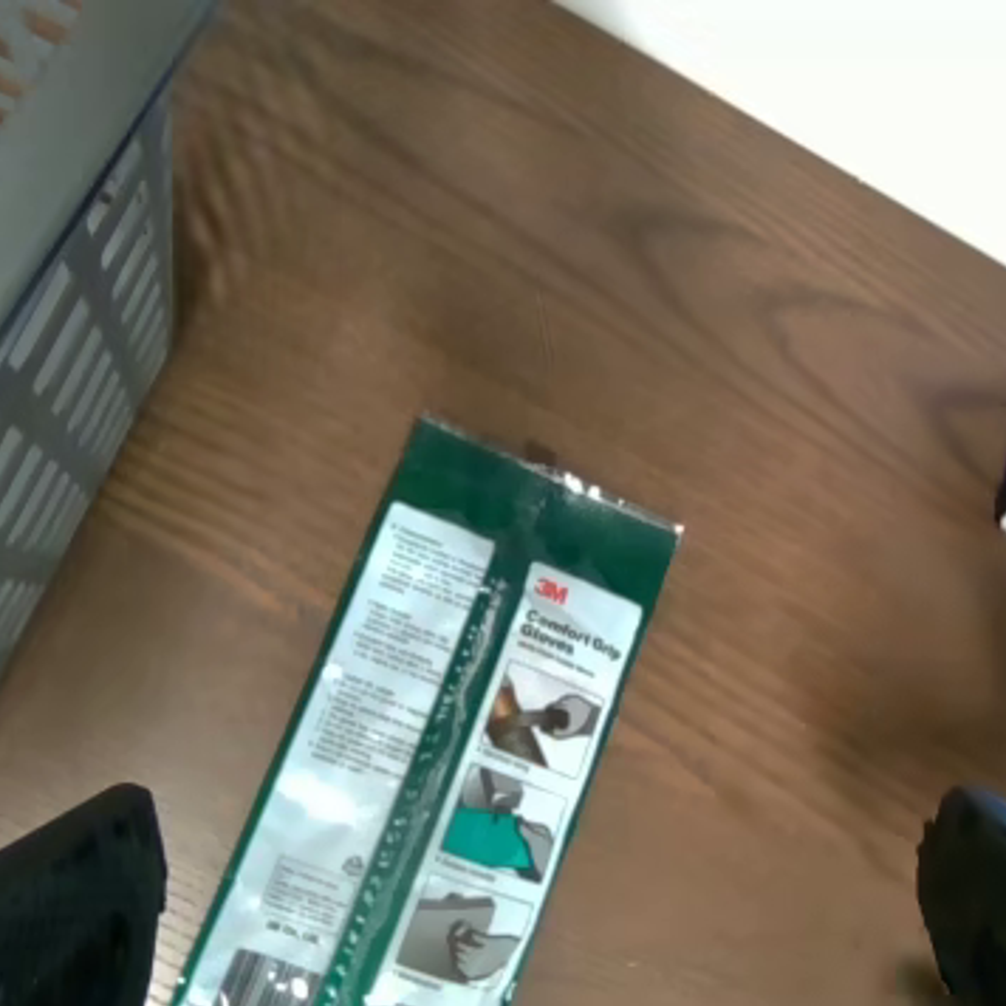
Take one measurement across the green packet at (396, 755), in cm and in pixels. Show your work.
Actual span ≈ 13.6 cm
Edges: (294, 713), (574, 828)
Apparent span = √((574 − 294)² + (828 − 713)²) = 303 px
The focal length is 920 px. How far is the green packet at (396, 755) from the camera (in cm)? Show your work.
Depth = focal length × actual span / apparent span = 920 × 13.6 / 303 = 41.3 cm
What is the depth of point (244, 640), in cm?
40.6
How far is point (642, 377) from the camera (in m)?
0.475
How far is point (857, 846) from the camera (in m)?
0.463
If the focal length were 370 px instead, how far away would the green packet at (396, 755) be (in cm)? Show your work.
Depth = focal length × actual span / apparent span = 370 × 13.6 / 303 = 16.6 cm
